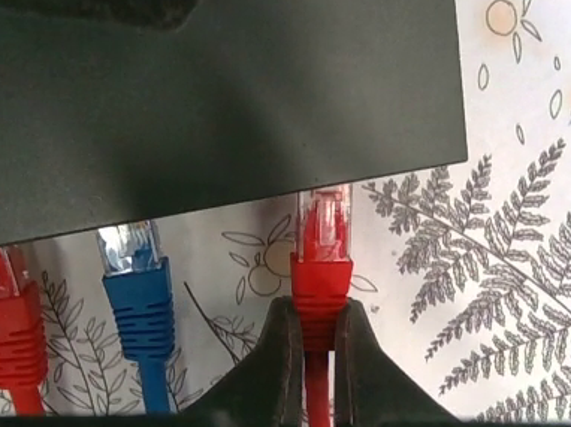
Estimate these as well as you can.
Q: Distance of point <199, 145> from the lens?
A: About 11.0 cm
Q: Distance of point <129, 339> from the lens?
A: About 13.4 cm
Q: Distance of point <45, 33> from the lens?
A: About 10.3 cm
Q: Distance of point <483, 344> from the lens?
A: About 16.2 cm
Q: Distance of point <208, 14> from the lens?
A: About 10.4 cm
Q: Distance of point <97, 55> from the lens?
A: About 10.4 cm
